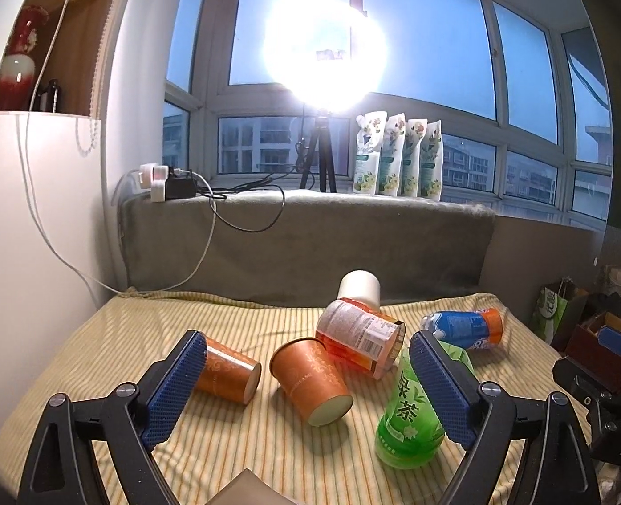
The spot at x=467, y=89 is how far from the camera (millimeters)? 1158 millimeters
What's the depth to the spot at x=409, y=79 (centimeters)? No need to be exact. 114 centimeters
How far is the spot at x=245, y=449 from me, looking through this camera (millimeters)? 211 millimeters
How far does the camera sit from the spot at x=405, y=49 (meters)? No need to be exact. 1.08 meters
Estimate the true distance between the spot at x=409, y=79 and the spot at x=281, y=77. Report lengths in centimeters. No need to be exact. 65 centimeters
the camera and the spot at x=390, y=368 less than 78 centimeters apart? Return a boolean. True
